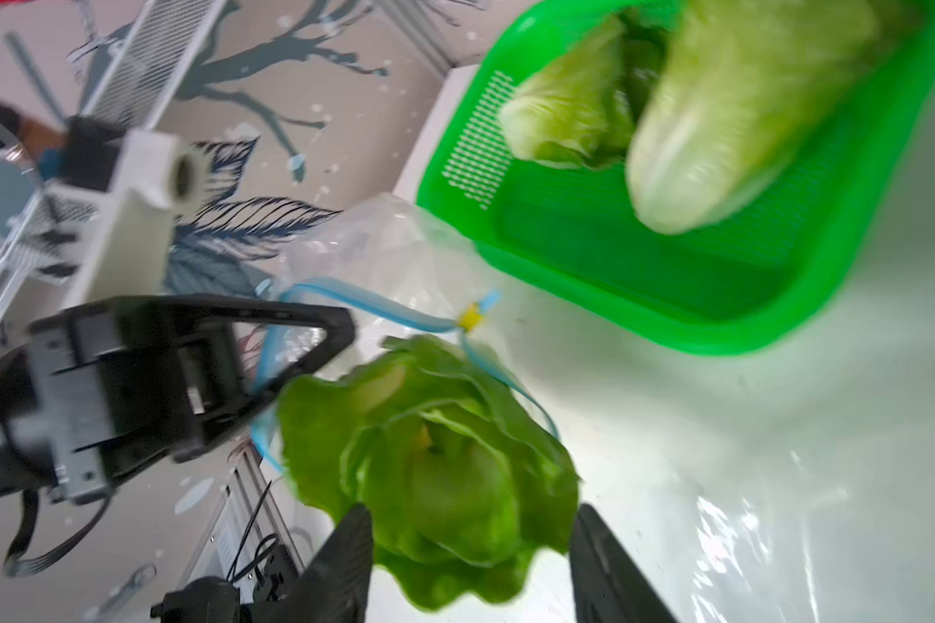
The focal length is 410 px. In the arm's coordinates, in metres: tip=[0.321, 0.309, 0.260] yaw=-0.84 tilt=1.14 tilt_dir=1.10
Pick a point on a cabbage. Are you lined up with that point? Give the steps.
Cabbage: pixel (791, 23)
Spot straight below the gripper: (710, 546)
Error right in the picture ≈ 0.127 m
Error up in the picture ≈ 0.215 m
Picture right, in the arm's axes = (cos(yaw), sin(yaw)) = (cos(-0.84), sin(-0.84)) = (0.667, -0.745)
Picture up, in the arm's axes = (-sin(yaw), cos(yaw)) = (0.745, 0.667)
Move = error right × picture right + error up × picture up = 0.127 × (0.667, -0.745) + 0.215 × (0.745, 0.667) = (0.245, 0.049) m
New position = tip + move = (0.321, 0.309) + (0.245, 0.049) = (0.566, 0.358) m
Length of the move = √(0.245² + 0.049²) = 0.250 m
Lined up (within 0.02 m)? 0.250 ≥ 0.02, so no
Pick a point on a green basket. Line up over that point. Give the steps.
Green basket: pixel (531, 216)
Spot straight below the gripper: (710, 546)
Error right in the picture ≈ -0.099 m
Error up in the picture ≈ 0.302 m
Picture right, in the arm's axes = (cos(yaw), sin(yaw)) = (cos(-0.84), sin(-0.84)) = (0.667, -0.745)
Picture up, in the arm's axes = (-sin(yaw), cos(yaw)) = (0.745, 0.667)
Move = error right × picture right + error up × picture up = -0.099 × (0.667, -0.745) + 0.302 × (0.745, 0.667) = (0.159, 0.275) m
New position = tip + move = (0.321, 0.309) + (0.159, 0.275) = (0.480, 0.584) m
Length of the move = √(0.159² + 0.275²) = 0.318 m
Lined up to begin with (within 0.02 m)? 0.318 ≥ 0.02, so no
